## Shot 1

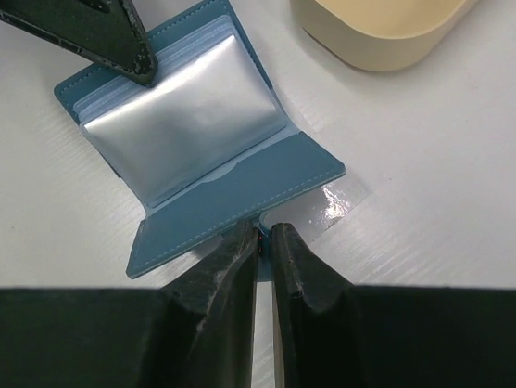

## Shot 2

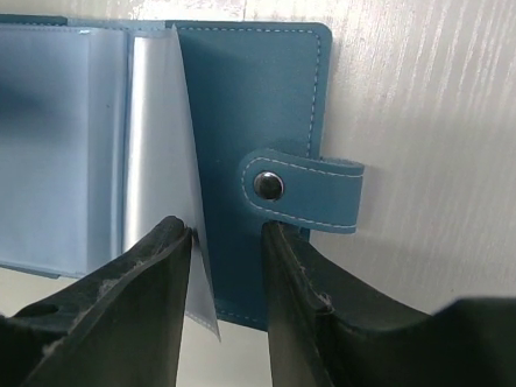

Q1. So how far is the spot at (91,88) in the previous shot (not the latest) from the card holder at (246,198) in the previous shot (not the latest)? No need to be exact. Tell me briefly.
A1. They're about 10 centimetres apart.

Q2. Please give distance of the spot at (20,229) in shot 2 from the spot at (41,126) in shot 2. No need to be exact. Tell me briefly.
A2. They're about 4 centimetres apart.

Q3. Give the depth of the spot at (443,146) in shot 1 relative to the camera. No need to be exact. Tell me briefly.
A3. It's about 21 centimetres away.

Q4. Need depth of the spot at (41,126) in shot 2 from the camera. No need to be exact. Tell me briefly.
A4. Close to 17 centimetres.

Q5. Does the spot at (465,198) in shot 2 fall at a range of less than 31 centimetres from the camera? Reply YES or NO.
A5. YES.

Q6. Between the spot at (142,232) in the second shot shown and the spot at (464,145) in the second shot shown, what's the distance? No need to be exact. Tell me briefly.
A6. About 12 centimetres.

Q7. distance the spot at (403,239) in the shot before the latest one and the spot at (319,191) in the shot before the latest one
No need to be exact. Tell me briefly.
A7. Somewhere around 5 centimetres.

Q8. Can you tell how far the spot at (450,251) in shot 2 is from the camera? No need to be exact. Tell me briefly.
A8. It's roughly 17 centimetres from the lens.

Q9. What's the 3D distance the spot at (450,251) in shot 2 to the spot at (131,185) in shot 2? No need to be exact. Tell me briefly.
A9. ~12 centimetres

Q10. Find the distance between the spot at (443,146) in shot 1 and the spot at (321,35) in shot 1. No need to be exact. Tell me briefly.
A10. 10 centimetres

